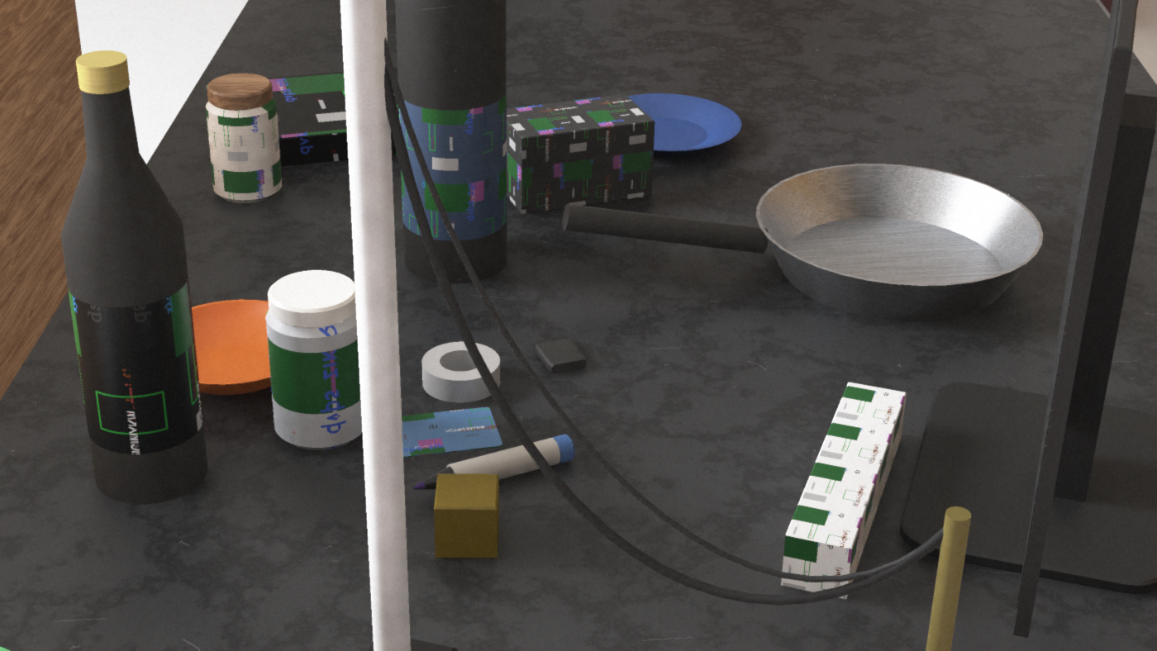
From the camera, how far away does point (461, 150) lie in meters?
1.401

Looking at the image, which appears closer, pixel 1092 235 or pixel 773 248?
pixel 1092 235

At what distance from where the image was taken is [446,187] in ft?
4.644

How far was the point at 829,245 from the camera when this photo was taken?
5.001 ft

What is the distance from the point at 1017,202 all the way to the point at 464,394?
540 mm

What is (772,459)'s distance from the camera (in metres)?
1.230

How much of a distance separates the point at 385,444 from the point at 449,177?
0.533 metres

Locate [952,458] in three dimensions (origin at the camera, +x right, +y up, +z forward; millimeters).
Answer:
(261, -93, 1217)

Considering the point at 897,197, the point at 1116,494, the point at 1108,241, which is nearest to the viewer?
the point at 1108,241

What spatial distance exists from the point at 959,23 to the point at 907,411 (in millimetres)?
906

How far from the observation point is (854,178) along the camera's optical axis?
5.170 feet

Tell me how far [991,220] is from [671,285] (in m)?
0.298

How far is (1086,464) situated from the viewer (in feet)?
3.803

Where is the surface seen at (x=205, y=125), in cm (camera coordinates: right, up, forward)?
(-37.5, 20.1, 175.2)

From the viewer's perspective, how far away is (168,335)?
44.16 inches

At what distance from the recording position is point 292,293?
3.918 feet

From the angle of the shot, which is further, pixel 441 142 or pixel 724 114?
pixel 724 114

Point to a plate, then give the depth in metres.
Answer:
(687, 122), 1.768 metres

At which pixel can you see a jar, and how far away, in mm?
(314, 359), 1189 mm
